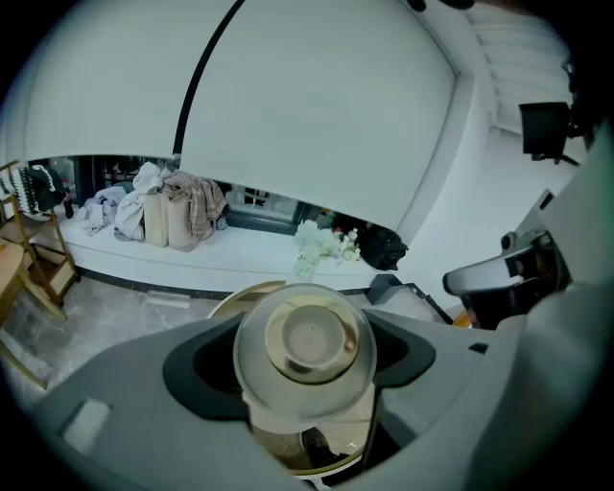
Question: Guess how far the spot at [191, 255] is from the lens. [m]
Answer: Around 0.614 m.

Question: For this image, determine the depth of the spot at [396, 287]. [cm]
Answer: Close to 115.1 cm.

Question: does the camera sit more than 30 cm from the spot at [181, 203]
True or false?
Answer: true

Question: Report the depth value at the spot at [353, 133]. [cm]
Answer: I'd estimate 72.1 cm.

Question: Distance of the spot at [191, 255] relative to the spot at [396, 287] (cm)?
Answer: Around 153.4 cm, point to point.

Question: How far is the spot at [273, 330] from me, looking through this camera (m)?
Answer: Roughly 0.078 m from the viewpoint.

